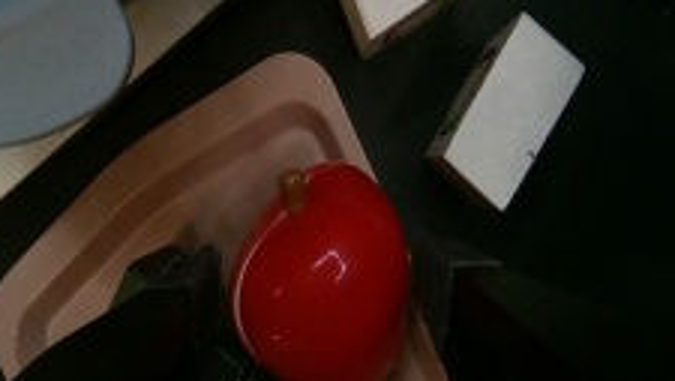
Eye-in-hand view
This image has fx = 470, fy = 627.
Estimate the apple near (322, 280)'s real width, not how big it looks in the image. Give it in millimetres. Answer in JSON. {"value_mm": 44}
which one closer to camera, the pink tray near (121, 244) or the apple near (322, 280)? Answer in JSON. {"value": "apple"}
